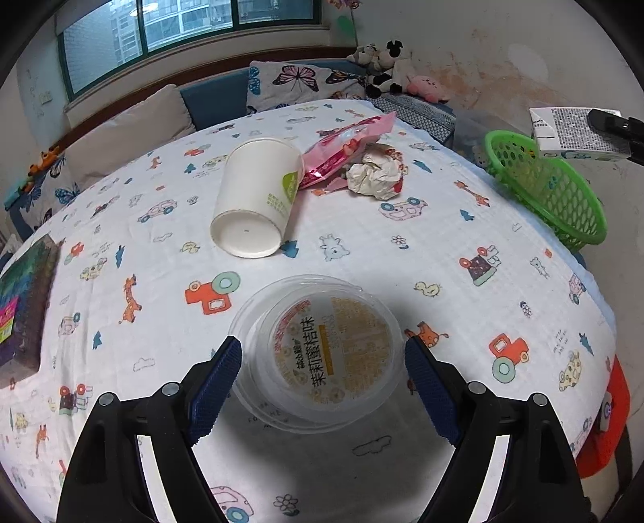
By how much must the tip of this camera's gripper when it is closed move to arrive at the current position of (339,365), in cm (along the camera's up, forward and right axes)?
(-0.7, -2.3, 0.9)

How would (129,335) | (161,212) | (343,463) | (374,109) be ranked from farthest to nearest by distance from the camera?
(374,109), (161,212), (129,335), (343,463)

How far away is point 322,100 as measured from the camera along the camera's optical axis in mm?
469

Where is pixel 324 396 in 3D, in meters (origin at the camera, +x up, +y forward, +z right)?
(-0.055, 0.103, 0.001)

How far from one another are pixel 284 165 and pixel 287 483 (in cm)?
21.5

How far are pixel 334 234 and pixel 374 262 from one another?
0.139ft

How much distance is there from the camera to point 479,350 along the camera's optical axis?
0.140 meters

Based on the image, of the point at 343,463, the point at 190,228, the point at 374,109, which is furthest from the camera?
the point at 374,109

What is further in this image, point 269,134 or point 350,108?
point 350,108

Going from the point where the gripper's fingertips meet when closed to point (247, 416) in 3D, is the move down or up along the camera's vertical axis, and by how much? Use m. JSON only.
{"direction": "down", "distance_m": 0.047}

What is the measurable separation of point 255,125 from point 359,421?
17.89 inches

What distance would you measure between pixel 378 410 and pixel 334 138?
0.208 meters

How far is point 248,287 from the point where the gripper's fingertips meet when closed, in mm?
73

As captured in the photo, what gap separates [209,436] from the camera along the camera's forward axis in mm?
112

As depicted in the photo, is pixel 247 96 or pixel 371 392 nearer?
pixel 371 392

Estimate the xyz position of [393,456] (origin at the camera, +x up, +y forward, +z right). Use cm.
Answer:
(-10.1, 10.6, 4.0)

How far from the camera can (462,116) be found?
63.9 cm

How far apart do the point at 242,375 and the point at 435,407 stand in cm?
9.6

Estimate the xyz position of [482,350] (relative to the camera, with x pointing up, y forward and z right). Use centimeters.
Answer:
(-5.3, 14.0, 11.2)

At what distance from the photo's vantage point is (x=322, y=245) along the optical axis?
196mm

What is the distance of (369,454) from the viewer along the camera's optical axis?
108 millimetres

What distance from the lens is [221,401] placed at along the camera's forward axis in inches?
3.26

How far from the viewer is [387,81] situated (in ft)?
3.103

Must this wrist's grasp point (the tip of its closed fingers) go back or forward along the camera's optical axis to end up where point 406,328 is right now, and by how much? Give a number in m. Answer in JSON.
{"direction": "forward", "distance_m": 0.023}

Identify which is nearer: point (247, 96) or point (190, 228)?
point (190, 228)

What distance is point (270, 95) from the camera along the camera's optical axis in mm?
869

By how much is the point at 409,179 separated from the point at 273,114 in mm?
325
